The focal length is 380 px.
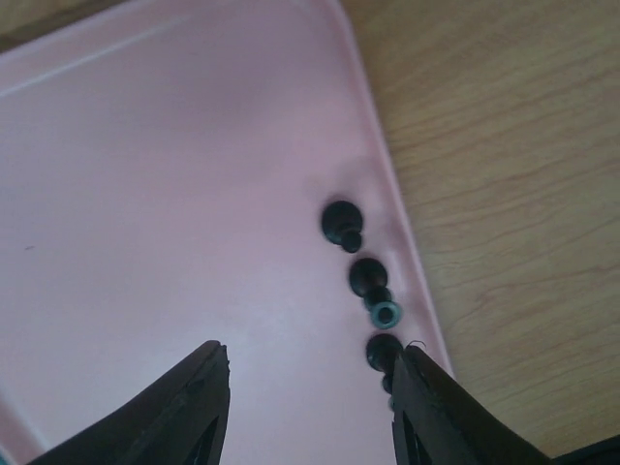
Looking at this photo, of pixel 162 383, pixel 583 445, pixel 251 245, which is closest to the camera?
pixel 162 383

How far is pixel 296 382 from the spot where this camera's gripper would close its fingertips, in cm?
11.2

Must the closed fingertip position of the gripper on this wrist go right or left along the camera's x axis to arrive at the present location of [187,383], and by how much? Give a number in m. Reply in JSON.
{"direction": "left", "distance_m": 0.024}

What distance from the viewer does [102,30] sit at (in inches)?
5.52

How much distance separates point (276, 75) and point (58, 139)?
93 mm

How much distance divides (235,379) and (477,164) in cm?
15.7

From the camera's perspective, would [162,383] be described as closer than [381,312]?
Yes

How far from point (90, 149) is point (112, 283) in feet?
0.199

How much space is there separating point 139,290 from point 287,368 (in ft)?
0.270

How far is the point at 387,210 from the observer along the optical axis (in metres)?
0.172

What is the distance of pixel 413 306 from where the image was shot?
0.188 meters

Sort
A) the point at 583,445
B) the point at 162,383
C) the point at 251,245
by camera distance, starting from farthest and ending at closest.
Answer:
the point at 583,445, the point at 251,245, the point at 162,383

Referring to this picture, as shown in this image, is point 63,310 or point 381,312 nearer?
point 381,312

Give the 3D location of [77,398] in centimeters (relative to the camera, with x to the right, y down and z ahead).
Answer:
(-11.9, 8.5, 19.1)

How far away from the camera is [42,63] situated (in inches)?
5.63

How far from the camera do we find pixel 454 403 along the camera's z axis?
6.4 centimetres

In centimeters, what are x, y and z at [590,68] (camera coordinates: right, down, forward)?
(12.0, -7.0, 16.1)

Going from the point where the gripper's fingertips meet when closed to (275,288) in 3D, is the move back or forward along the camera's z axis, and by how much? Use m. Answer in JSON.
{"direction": "forward", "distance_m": 0.085}

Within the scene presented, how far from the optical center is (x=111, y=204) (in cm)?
16.4

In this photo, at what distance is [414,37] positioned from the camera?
15.4 centimetres

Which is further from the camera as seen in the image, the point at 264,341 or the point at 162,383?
the point at 264,341

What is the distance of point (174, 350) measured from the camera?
0.613 feet

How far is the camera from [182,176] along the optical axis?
162 mm

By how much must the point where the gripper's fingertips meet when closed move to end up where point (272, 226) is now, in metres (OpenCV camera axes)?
(-0.018, -0.036, 0.076)

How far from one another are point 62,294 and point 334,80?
0.509 feet

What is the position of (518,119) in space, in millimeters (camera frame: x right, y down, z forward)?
(92, -50, 166)

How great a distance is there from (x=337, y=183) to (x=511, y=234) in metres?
0.090
